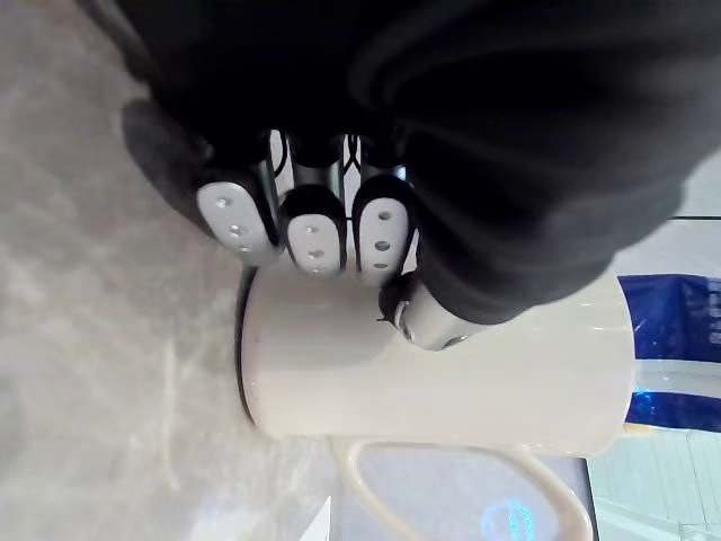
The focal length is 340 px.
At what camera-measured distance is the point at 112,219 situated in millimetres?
77

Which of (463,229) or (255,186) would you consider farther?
(255,186)

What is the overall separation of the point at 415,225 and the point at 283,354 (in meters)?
0.08

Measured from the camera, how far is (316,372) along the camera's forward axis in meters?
0.13

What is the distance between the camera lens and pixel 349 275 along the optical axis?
13.2 cm

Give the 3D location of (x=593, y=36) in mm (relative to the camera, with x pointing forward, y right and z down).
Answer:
(48, 32, -35)

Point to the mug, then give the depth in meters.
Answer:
(451, 388), 0.128 meters

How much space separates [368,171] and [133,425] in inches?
3.54

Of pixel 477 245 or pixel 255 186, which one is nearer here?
pixel 477 245

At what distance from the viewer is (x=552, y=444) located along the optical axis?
140 mm

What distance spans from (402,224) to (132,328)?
0.236 ft

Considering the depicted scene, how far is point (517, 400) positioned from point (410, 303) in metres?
0.07

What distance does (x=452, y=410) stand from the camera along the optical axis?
133 millimetres

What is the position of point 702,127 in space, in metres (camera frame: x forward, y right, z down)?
(0.046, 0.045, -0.021)

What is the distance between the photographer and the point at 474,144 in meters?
0.06

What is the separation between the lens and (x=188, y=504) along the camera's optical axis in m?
0.11

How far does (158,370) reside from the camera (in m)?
0.09
